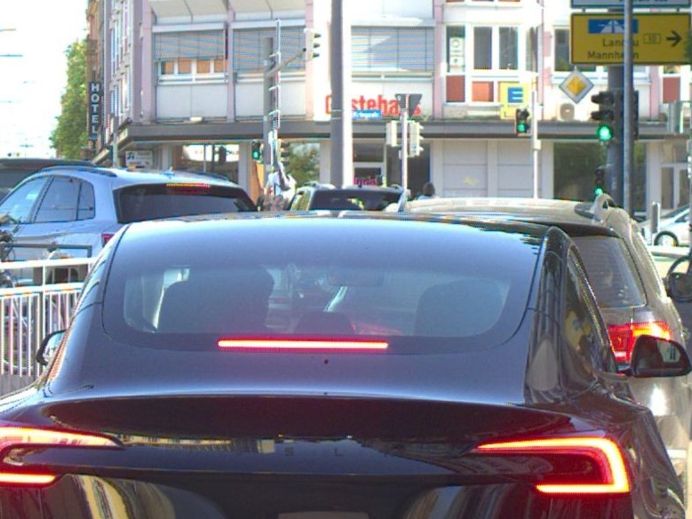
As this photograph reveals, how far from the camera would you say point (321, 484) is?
6.85 metres

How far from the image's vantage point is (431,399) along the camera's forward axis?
6.86 meters

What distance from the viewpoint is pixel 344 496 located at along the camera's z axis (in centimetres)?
686

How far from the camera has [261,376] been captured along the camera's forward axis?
6907mm

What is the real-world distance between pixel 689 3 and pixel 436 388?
141ft

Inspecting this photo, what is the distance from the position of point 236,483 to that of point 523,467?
65 centimetres

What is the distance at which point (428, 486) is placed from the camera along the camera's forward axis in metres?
6.81

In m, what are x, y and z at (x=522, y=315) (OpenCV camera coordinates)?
(0.40, 0.13, 6.97)

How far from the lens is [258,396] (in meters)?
6.91

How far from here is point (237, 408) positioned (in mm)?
6913

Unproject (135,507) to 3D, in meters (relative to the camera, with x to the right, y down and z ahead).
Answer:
(-0.48, 0.56, 6.90)

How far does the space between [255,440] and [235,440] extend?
7 centimetres

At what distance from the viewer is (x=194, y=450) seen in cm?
692

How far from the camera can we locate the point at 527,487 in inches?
268

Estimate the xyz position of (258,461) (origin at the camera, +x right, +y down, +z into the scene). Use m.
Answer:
(-0.20, 0.45, 6.81)
